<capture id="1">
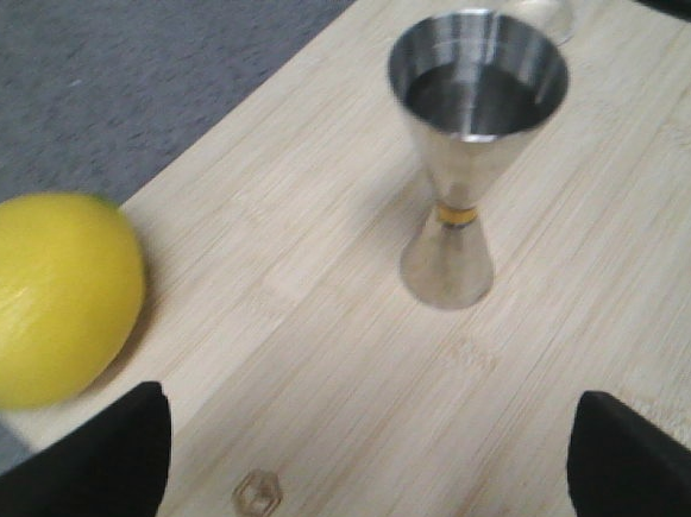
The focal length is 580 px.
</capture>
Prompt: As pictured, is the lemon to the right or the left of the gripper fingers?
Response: left

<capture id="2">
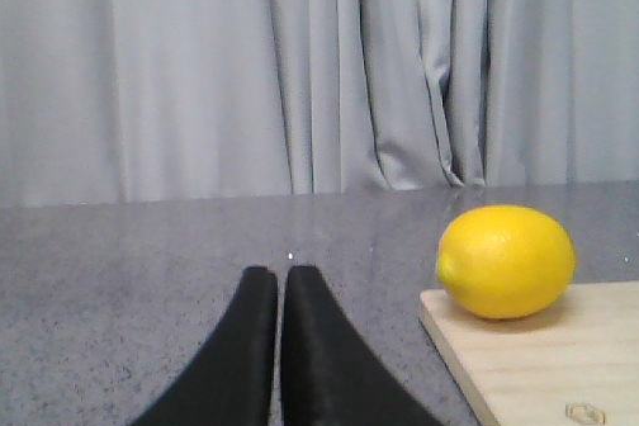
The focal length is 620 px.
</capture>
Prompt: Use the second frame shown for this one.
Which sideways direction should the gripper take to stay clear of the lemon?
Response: left

